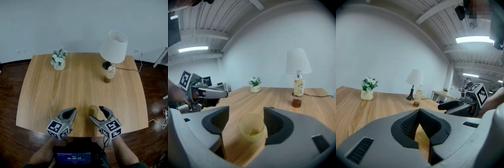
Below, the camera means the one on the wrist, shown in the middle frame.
For my depth test, please say which of point [246, 94] and point [253, 71] is the farther object.
Point [253, 71].
For my depth test, please say which of point [211, 47] and point [227, 100] is the farther object.
Point [211, 47].
For my depth test, please say which of point [235, 106] and point [284, 72] is the farther object.
Point [284, 72].
